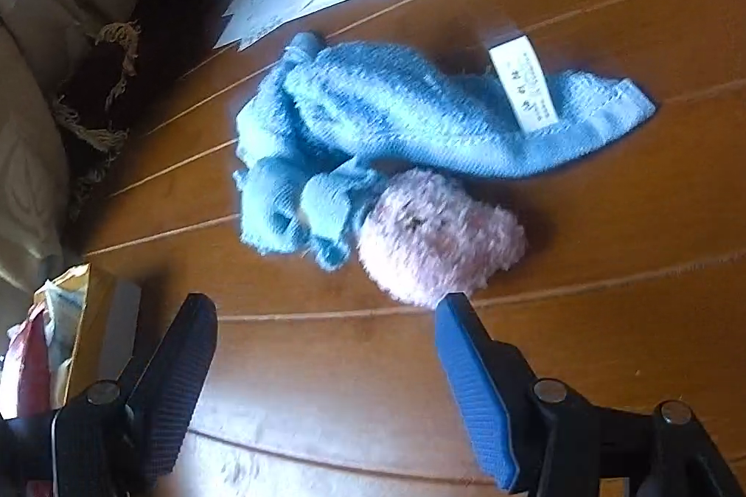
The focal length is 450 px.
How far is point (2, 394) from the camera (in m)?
0.237
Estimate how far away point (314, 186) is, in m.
0.183
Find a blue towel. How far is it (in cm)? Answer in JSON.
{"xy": [326, 113], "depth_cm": 19.7}
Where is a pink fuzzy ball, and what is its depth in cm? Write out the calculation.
Position in the image: (429, 240)
Opposite edges: (406, 302), (468, 195)
Size in the image = √((468 - 406)² + (302 - 195)²) = 124 px
Real size ≈ 4.3 cm
Depth = focal length × real size / size in the image = 450 × 4.3 / 124 = 15.6 cm
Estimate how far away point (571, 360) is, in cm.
12.3
